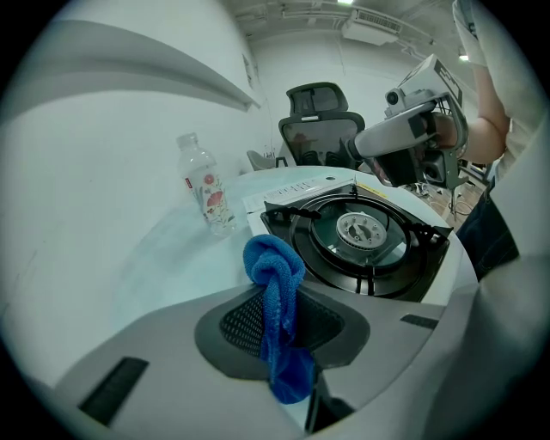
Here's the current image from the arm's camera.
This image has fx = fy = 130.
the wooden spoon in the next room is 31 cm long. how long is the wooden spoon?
the wooden spoon is 31 cm long.
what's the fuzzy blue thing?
it's a blue cloth.
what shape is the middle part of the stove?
the middle part of the stove is round.
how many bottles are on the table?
there is one bottle on the table.
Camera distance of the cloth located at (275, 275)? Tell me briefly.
Looks like 0.094 m.
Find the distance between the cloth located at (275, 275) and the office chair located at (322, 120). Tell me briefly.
The distance is about 0.756 m.
